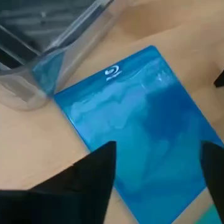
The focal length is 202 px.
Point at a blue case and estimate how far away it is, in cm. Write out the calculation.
Position in the image: (140, 134)
Endpoints: (103, 69), (192, 200)
Apparent size = √((192 - 103)² + (200 - 69)²) = 158 px
Real size ≈ 18.8 cm
Distance = focal length × real size / apparent size = 202 × 18.8 / 158 = 24.0 cm
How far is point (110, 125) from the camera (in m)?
0.227
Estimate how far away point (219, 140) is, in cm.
27.0
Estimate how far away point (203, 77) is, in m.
0.292
